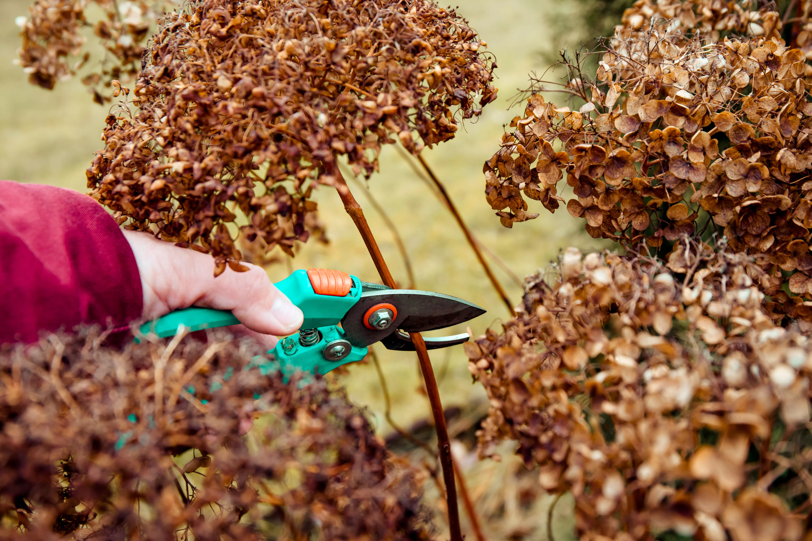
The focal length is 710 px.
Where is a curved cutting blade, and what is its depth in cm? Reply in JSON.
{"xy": [408, 314], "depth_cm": 35.4}
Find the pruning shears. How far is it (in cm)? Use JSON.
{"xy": [345, 310], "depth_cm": 34.4}
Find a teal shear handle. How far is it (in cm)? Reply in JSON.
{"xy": [314, 327], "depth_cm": 35.4}
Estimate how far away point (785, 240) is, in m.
0.32
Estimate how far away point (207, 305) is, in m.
0.33
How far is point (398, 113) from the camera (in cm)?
29.3
